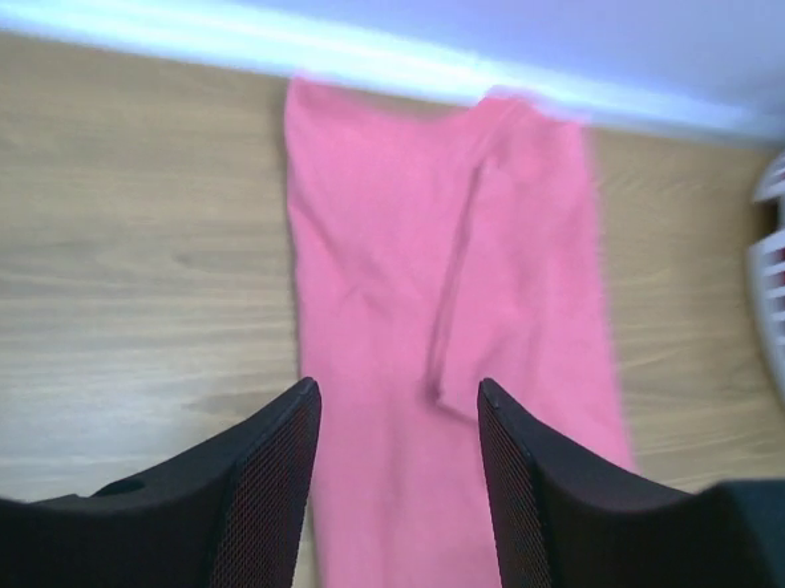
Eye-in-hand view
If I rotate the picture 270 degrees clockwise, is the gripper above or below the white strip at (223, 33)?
Above.
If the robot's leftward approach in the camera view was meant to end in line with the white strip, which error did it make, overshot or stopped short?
Stopped short.
